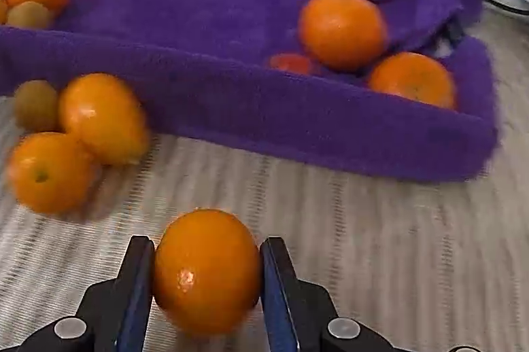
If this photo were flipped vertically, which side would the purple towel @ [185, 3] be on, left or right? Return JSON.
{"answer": "left"}
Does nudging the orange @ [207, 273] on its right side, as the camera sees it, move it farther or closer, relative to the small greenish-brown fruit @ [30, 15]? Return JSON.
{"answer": "closer"}
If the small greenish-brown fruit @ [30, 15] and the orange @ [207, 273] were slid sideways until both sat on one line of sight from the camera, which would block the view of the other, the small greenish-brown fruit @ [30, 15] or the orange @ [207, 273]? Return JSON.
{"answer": "the orange"}
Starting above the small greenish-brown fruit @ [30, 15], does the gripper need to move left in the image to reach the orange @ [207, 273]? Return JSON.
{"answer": "no"}
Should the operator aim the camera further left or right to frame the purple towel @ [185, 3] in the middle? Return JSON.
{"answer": "left"}
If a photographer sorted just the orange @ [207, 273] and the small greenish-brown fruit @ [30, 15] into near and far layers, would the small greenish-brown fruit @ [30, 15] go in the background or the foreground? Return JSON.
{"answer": "the background"}
